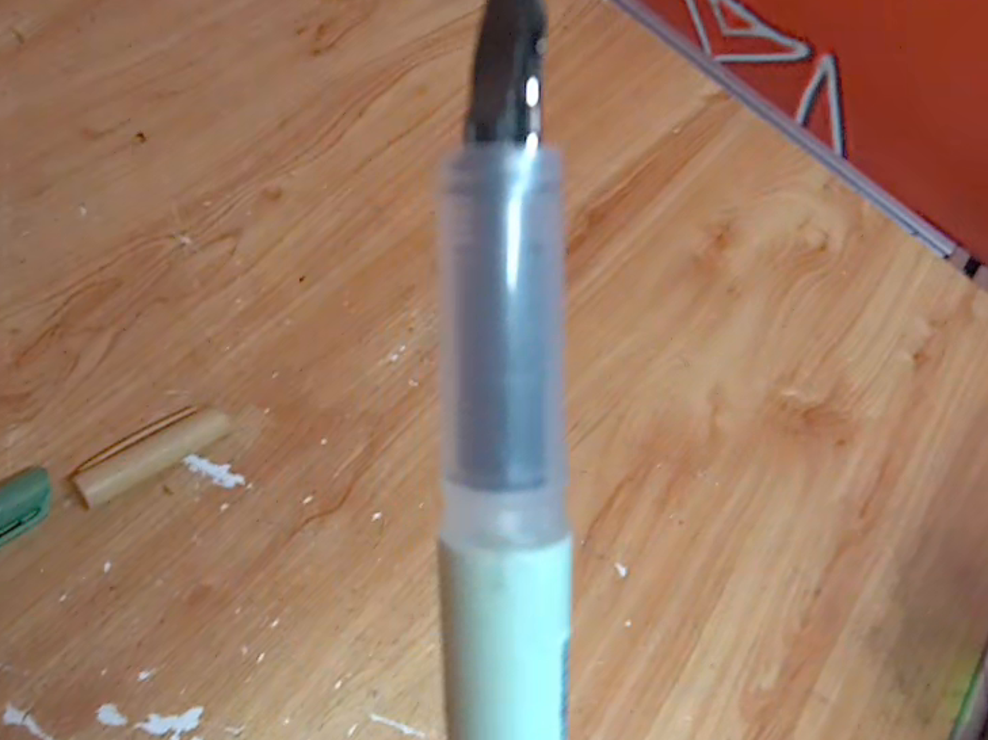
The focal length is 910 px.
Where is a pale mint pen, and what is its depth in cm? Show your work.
Location: (504, 540)
Opposite edges: (442, 604), (571, 604)
Size in the image = 571 − 442 = 129 px
Actual size ≈ 1.2 cm
Distance from the camera = focal length × actual size / size in the image = 910 × 1.2 / 129 = 8.5 cm
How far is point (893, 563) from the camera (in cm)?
41.7
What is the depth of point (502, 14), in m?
0.076
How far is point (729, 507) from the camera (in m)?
0.407
